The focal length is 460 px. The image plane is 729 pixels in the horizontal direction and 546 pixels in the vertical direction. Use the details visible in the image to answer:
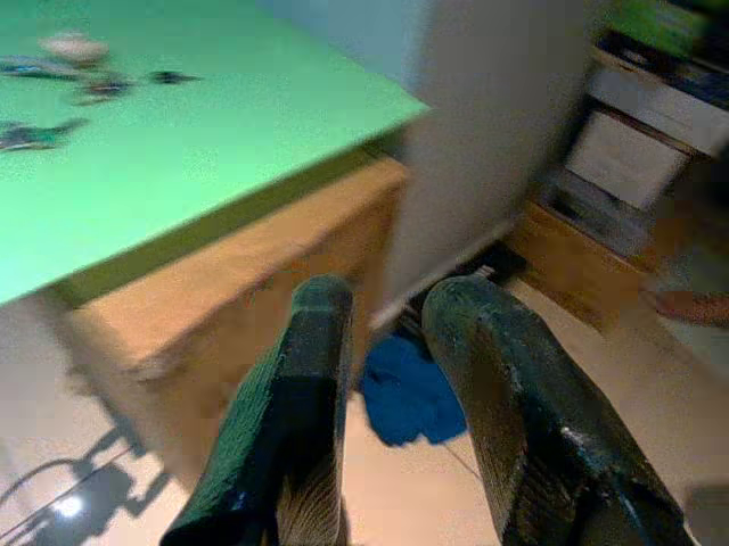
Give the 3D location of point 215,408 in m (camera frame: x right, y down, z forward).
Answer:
(-0.131, 0.121, 0.405)

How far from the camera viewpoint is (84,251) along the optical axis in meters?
0.294

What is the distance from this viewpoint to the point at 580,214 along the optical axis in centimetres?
88.3

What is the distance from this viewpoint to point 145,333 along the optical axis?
30.1 centimetres

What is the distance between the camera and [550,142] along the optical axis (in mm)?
893

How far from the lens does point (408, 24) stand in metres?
0.451

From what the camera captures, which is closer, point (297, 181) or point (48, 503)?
point (297, 181)

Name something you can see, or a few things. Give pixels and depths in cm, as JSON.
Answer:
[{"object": "blue cloth", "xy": [410, 393], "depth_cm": 82.7}]

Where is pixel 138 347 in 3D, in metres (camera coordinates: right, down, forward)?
(-0.145, 0.049, 0.296)

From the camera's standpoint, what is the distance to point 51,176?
33.2cm

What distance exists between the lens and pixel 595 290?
35.83 inches

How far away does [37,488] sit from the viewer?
0.666 m

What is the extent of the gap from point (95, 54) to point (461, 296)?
1.572 ft

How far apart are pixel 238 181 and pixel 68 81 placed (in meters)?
0.200

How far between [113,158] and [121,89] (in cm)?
10.2

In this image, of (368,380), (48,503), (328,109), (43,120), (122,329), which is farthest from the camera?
(368,380)

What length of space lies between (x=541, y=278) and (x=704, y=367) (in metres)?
0.364

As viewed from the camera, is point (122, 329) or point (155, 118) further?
point (155, 118)
